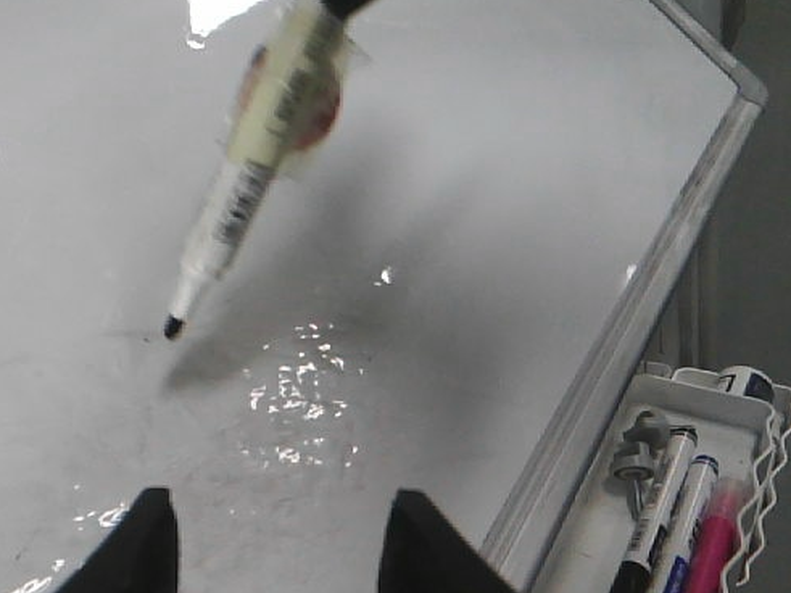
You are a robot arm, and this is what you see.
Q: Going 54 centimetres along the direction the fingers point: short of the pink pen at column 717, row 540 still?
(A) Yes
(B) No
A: (B) No
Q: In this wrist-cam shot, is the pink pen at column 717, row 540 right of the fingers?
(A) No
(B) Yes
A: (B) Yes
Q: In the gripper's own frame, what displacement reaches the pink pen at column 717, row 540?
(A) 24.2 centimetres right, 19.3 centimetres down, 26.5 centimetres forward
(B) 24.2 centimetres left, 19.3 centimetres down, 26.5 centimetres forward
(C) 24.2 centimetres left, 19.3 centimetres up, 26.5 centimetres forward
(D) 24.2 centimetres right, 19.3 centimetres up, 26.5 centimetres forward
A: (A) 24.2 centimetres right, 19.3 centimetres down, 26.5 centimetres forward
